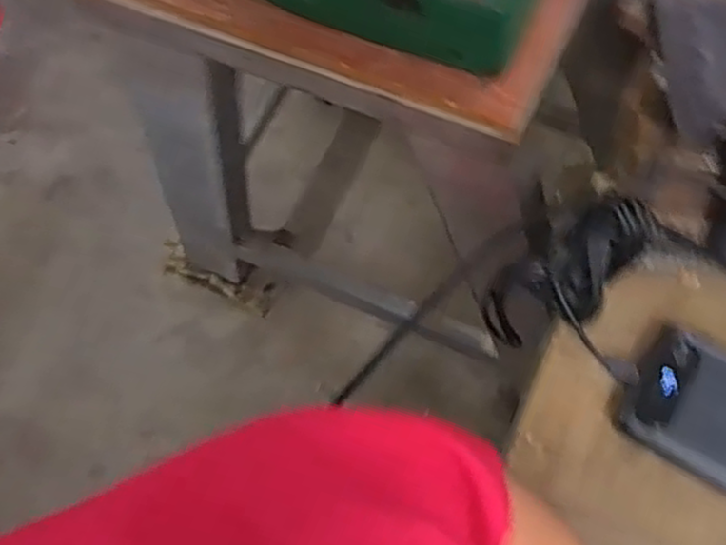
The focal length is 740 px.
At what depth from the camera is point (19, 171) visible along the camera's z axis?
5.160 feet

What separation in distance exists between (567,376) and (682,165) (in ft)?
0.503

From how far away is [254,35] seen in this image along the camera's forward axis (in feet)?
2.124

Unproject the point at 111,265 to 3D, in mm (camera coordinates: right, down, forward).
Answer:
(-436, -14, 1472)

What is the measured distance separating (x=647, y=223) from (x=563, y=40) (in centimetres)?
22.2

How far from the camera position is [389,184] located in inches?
52.90

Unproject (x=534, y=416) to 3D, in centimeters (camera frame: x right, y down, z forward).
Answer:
(10.5, 8.7, 44.2)

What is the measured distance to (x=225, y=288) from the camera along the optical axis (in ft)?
4.387

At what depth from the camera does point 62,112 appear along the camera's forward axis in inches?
61.72

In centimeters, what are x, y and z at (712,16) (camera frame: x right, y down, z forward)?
(21.7, -15.9, 42.4)

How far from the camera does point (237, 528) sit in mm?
200

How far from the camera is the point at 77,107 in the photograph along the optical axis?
156.6cm

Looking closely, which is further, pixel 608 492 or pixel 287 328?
pixel 287 328

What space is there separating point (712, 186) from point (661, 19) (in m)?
0.111

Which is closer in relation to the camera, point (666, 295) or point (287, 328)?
point (666, 295)

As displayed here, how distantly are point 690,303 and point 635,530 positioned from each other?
141 millimetres

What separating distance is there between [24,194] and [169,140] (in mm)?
641

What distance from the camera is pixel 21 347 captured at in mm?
1437

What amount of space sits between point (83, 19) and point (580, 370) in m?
1.483

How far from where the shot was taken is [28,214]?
1.522 metres
